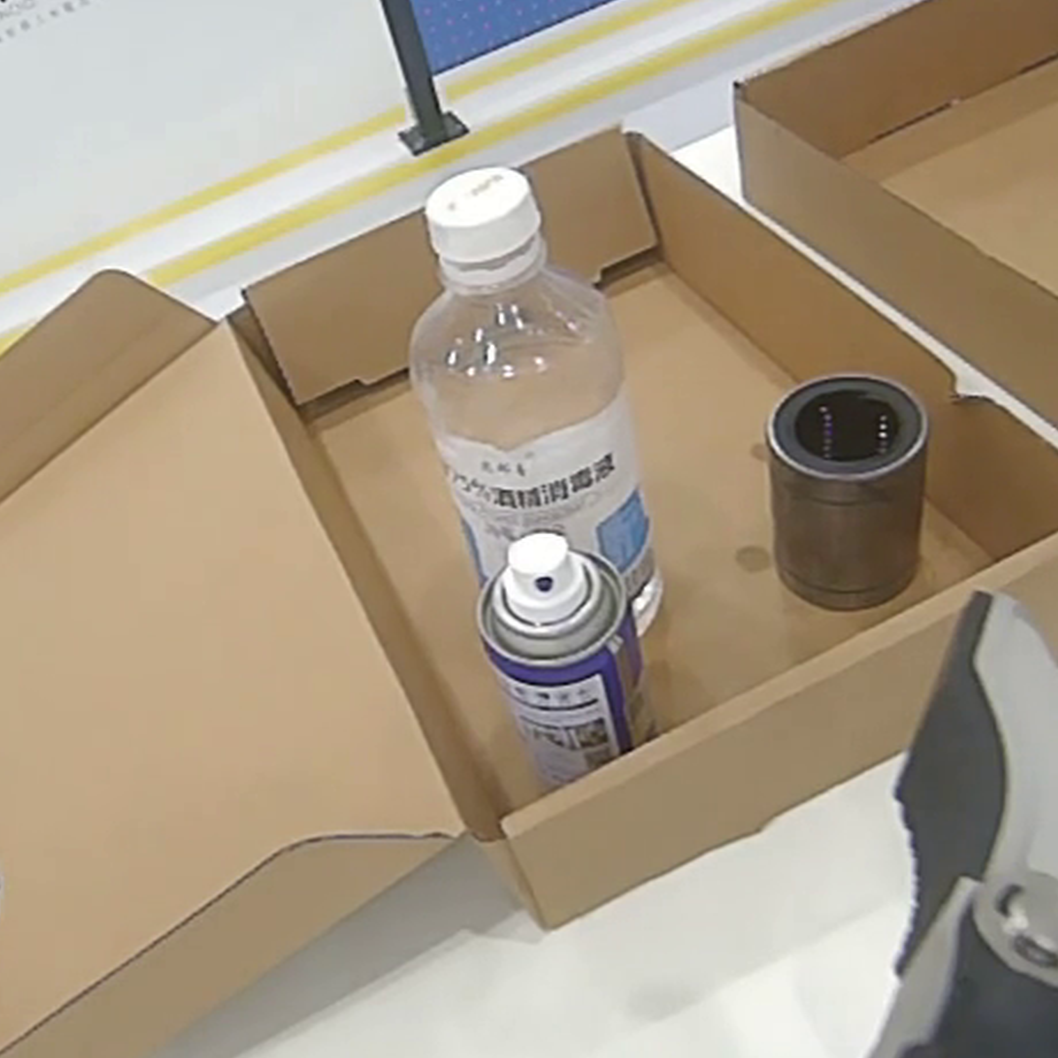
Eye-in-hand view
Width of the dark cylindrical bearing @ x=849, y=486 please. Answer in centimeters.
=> 4.8 centimeters
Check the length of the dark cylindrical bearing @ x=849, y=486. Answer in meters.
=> 0.083 meters
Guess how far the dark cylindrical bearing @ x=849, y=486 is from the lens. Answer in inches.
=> 13.8 inches
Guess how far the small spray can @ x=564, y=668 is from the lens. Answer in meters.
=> 0.306 meters
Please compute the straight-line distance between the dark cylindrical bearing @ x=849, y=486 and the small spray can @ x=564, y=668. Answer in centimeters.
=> 12.0 centimeters
